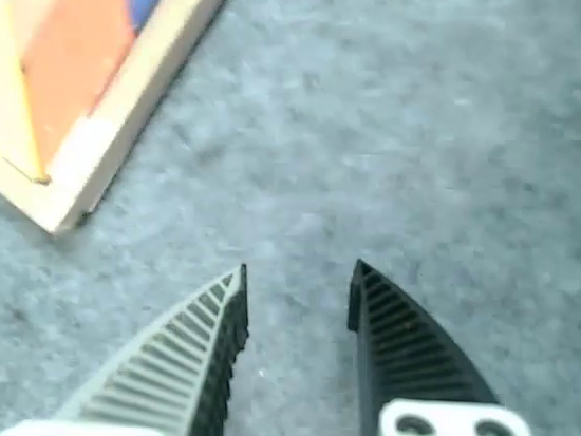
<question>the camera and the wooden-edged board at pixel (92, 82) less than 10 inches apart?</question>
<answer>Yes.</answer>
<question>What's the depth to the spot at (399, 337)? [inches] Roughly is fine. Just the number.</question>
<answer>4</answer>
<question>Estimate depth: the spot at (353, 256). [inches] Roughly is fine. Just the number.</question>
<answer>5</answer>
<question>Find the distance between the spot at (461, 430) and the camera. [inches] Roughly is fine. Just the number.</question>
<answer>3</answer>
